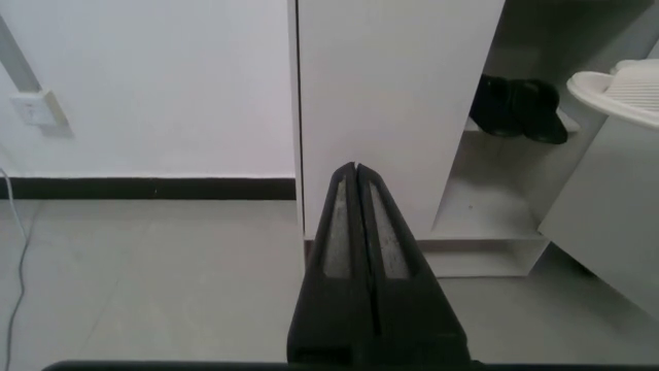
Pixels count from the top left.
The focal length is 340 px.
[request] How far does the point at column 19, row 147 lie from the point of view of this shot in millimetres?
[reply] 779 mm.
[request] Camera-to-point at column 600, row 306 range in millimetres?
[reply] 696 mm.
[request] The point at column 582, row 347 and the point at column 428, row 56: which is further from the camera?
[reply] The point at column 582, row 347.
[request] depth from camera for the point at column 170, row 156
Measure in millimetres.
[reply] 801 mm.
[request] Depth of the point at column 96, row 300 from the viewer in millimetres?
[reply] 680 mm.
